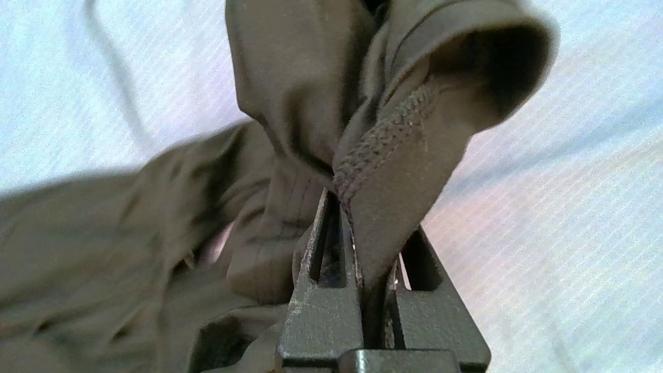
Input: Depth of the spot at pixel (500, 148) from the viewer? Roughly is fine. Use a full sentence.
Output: Measured from the camera, the spot at pixel (500, 148) is 10 inches away.
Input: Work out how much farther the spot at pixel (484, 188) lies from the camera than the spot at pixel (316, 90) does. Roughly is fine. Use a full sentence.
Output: Compared with the spot at pixel (316, 90), the spot at pixel (484, 188) is farther from the lens by 5 inches.
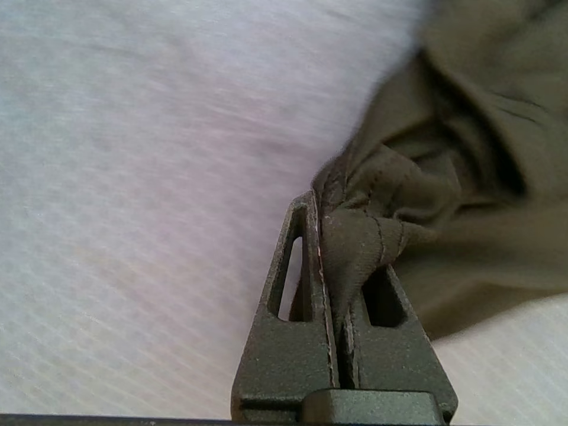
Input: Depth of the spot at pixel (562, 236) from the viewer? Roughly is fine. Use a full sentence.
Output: Measured from the camera, the spot at pixel (562, 236) is 6 inches away.
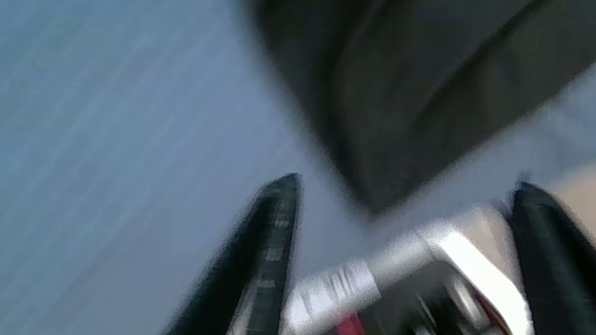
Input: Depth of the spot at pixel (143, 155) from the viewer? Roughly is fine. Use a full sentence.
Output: Measured from the camera, the spot at pixel (143, 155) is 8 inches away.
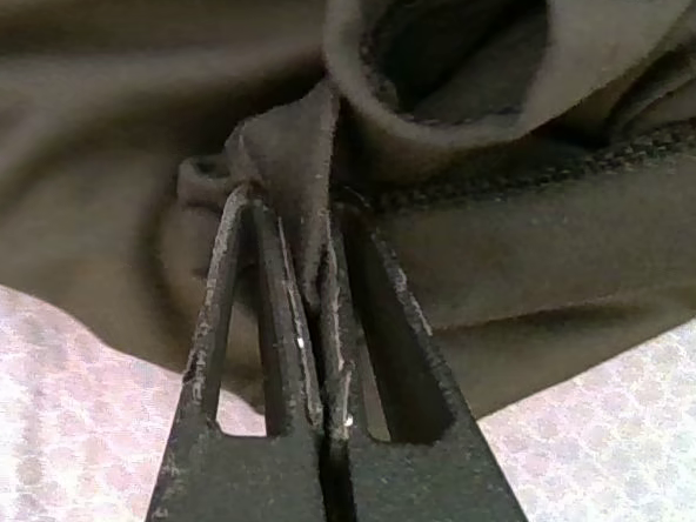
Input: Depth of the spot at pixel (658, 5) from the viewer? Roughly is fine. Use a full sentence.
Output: Measured from the camera, the spot at pixel (658, 5) is 5 inches away.
